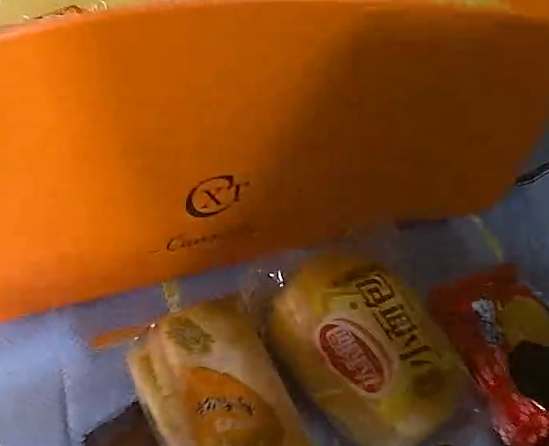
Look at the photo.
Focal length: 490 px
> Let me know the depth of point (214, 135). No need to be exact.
~0.13 meters
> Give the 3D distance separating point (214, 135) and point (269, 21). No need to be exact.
~0.04 meters
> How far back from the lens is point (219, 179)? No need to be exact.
~0.15 meters
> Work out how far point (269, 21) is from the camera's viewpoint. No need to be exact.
~0.11 meters
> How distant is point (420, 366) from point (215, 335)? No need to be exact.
~0.06 meters
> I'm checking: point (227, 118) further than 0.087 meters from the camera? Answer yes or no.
yes
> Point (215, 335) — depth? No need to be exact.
~0.14 meters
